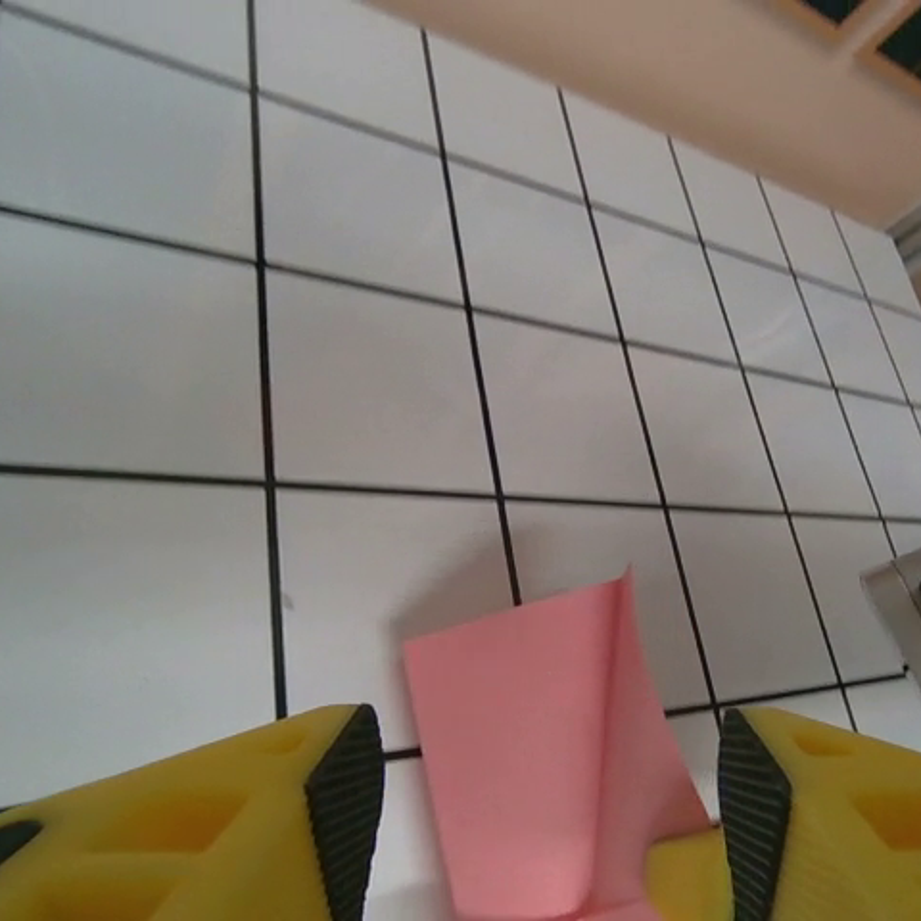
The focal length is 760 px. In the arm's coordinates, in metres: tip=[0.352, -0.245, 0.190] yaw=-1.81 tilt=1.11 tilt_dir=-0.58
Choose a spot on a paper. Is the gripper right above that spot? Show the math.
Paper: at (553, 766)
Going straight down, the gripper lands at: (202, 841)
Offset right in the image ≈ 0.097 m
Offset up in the image ≈ 0.026 m
Image right, in the arm's axes = (cos(yaw), sin(yaw)) = (cos(-1.81), sin(-1.81)) = (-0.237, -0.972)
Image up, in the arm's axes = (-sin(yaw), cos(yaw)) = (0.972, -0.237)
Move = offset right × image right + offset up × image up = 0.097 × (-0.237, -0.972) + 0.026 × (0.972, -0.237) = (0.002, -0.100) m
New position = tip + move = (0.352, -0.245) + (0.002, -0.100) = (0.354, -0.345) m
Length of the move = √(0.002² + (-0.100)²) = 0.100 m
Lined up (within 0.02 m)? 0.100 ≥ 0.02, so no
